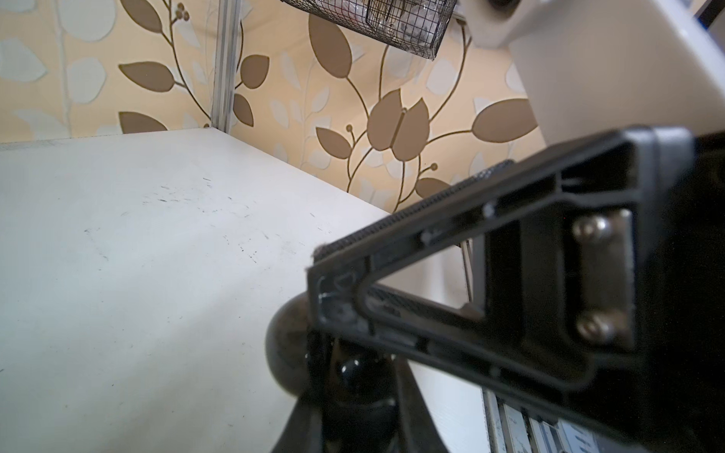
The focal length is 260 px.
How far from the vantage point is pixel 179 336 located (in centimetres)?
23.1

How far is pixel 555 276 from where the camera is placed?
0.208 ft

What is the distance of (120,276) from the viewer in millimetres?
257

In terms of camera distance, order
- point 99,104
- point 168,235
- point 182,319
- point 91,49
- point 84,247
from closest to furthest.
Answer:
point 182,319
point 84,247
point 168,235
point 91,49
point 99,104

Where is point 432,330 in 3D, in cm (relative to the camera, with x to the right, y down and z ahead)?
(1.7, 2.4, 6.3)

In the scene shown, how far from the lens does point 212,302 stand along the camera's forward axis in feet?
0.884

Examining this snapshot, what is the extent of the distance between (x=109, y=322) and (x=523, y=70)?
1.092 feet

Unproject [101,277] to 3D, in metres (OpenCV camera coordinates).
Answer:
(-0.255, 0.046, 0.249)

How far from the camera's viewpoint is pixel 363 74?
1.969 feet

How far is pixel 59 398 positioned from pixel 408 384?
243 mm

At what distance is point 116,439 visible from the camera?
163mm

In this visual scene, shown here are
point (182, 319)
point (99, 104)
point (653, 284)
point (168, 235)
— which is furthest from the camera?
point (99, 104)

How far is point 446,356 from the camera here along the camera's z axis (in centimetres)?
6.4

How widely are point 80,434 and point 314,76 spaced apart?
667mm

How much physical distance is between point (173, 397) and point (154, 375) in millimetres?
24

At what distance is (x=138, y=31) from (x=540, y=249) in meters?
0.708

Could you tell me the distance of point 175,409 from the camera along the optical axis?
18.7 centimetres

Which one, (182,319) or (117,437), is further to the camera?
(182,319)

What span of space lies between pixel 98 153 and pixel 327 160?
17.39 inches

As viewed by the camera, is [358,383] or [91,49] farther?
[91,49]

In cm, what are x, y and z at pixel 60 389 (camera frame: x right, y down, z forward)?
(-20.6, 10.4, 17.4)

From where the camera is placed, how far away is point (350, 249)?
6.4 cm

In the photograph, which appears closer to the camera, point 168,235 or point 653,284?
point 653,284
